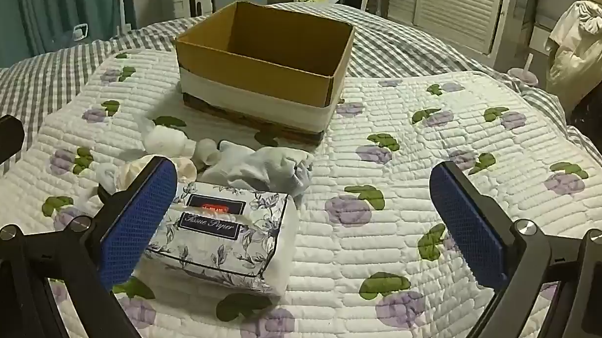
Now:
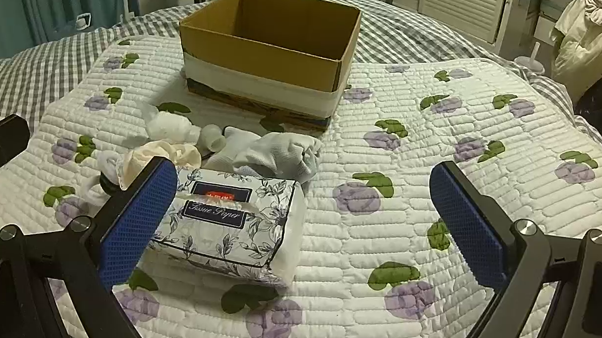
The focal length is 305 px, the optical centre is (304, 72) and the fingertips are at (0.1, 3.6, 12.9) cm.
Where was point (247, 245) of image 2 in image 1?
[241, 255]
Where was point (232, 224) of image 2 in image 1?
[226, 235]
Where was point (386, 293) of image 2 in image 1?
[377, 302]
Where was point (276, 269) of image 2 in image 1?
[269, 279]
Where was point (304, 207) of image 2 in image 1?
[297, 219]
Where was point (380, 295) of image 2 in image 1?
[371, 304]
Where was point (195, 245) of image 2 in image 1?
[190, 255]
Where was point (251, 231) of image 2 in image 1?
[244, 242]
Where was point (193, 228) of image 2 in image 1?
[188, 239]
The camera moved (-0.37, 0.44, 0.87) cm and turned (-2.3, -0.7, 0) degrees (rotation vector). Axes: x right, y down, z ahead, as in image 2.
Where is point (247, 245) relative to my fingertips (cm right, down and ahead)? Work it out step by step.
Same point in image 1: (241, 255)
Lens distortion: too large to triangulate
Depth by eye ~ 18.8 cm
Right of the camera ~ -4.0 cm
Down from the camera ~ 12.3 cm
From the fingertips = (right, down, depth) - fingertips = (-4.0, 12.3, 18.8) - (0.1, 3.6, 12.9) = (-4.1, 8.7, 5.9) cm
If I closed now, would that point be between the fingertips? no
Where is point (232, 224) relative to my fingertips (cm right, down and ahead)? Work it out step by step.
Same point in image 1: (226, 235)
Lens distortion: too large to triangulate
Depth by eye ~ 20.1 cm
Right of the camera ~ -5.4 cm
Down from the camera ~ 11.4 cm
From the fingertips = (right, down, depth) - fingertips = (-5.4, 11.4, 20.1) - (0.1, 3.6, 12.9) = (-5.5, 7.8, 7.2) cm
If I closed now, would that point be between the fingertips? no
